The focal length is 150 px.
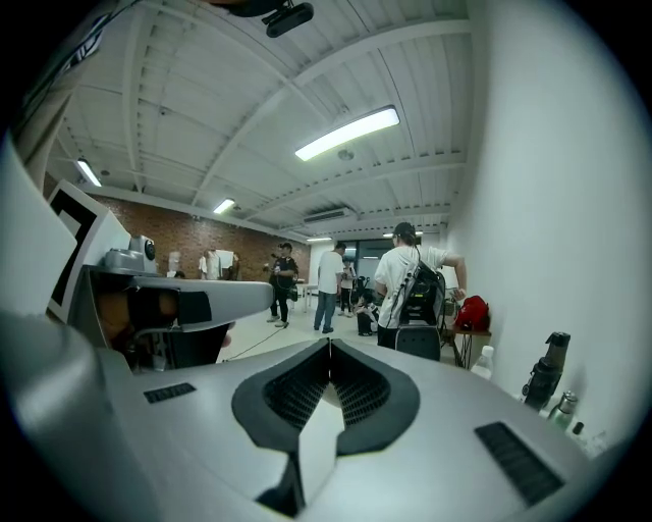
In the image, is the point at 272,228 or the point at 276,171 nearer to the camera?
the point at 276,171

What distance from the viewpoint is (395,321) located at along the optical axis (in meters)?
1.00

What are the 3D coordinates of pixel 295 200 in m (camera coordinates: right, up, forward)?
(-0.783, 1.443, 3.115)

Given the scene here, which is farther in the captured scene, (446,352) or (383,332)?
(446,352)

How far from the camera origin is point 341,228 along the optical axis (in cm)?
478.2

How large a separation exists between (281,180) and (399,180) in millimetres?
2207

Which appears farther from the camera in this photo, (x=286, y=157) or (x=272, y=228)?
(x=272, y=228)

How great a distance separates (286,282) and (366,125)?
8.546 feet

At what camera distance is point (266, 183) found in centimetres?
272.6

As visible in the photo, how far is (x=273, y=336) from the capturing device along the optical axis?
241.3 centimetres

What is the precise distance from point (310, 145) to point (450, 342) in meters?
3.46

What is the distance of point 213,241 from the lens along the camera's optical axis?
147.76 inches

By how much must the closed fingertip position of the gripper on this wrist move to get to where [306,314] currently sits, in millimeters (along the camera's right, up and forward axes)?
(-676, -1180, 3788)

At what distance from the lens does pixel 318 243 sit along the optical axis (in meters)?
5.26

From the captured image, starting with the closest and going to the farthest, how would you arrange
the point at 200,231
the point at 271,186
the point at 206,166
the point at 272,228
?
1. the point at 206,166
2. the point at 271,186
3. the point at 200,231
4. the point at 272,228

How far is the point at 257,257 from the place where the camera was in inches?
185.82

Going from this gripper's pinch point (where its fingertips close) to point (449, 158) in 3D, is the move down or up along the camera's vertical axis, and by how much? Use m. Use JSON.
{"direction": "up", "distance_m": 1.516}

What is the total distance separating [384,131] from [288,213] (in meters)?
3.22

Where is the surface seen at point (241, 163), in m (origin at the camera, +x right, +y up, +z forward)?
(-1.517, 1.743, 2.084)

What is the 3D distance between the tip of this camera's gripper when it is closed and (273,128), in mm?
2363

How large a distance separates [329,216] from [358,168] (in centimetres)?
157.1

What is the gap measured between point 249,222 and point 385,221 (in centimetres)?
420.1

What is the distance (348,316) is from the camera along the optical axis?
3.91m

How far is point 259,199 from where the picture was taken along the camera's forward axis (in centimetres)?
336.5

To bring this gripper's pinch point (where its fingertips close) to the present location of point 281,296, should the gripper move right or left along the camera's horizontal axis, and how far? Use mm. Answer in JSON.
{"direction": "left", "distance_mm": 976}

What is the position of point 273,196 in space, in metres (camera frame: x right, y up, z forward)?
(-1.369, 1.656, 3.273)

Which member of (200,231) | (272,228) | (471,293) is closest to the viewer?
(471,293)
